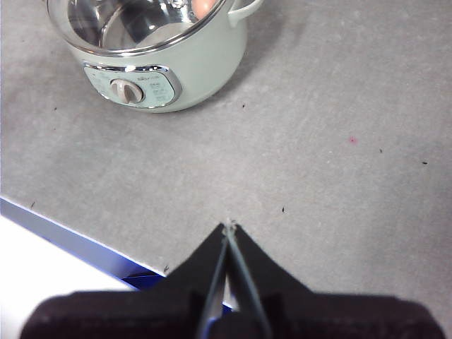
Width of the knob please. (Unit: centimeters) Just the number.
3.9
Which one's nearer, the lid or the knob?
knob
